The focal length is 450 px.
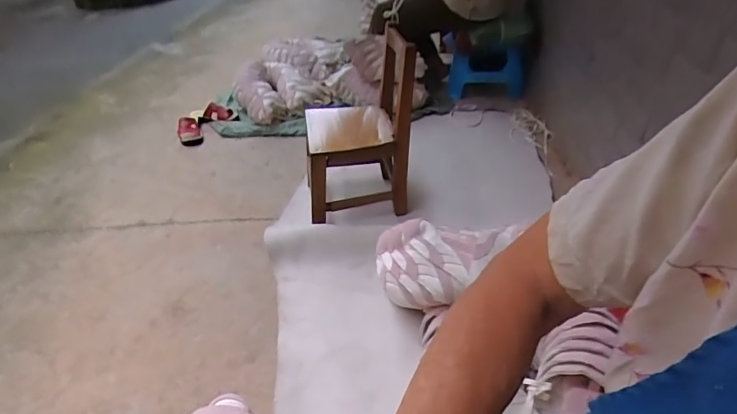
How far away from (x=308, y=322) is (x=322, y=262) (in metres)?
0.193

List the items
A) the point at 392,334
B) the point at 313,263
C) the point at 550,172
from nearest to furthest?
1. the point at 392,334
2. the point at 313,263
3. the point at 550,172

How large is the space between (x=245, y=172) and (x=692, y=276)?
1610 mm

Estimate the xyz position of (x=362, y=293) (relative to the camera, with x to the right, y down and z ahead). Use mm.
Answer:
(-14, 211, 1110)

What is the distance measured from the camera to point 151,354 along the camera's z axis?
1023 mm

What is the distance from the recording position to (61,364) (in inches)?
40.57

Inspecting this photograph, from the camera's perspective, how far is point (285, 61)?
2.528 meters

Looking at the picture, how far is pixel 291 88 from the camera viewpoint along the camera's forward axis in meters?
2.175

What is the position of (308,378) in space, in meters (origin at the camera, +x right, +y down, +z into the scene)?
(-0.121, 0.347, 0.917)

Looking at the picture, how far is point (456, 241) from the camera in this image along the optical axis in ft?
3.022

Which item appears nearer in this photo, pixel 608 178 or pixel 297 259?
pixel 608 178

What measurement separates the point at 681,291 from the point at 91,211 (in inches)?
70.06

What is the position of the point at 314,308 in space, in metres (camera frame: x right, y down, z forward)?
(-0.127, 0.239, 1.066)

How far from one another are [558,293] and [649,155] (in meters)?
0.101

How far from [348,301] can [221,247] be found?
1.541 ft

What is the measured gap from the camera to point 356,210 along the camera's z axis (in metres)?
1.351

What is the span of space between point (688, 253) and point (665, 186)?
0.037 meters

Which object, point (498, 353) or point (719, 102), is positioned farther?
point (498, 353)

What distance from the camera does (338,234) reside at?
123.7 centimetres

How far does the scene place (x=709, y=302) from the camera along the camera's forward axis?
0.243m

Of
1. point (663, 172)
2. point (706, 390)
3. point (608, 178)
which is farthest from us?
point (608, 178)

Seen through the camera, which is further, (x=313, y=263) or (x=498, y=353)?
(x=313, y=263)

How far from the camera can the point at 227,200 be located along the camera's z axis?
145.7 centimetres
